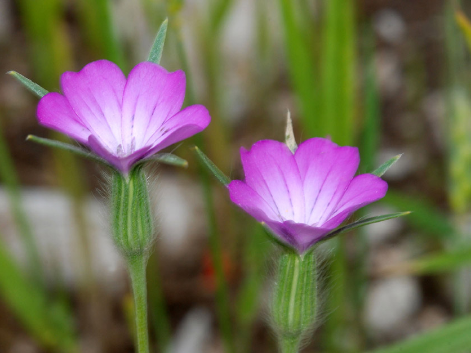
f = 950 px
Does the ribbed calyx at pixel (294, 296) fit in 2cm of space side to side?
Yes

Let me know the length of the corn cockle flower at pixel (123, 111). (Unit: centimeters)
3

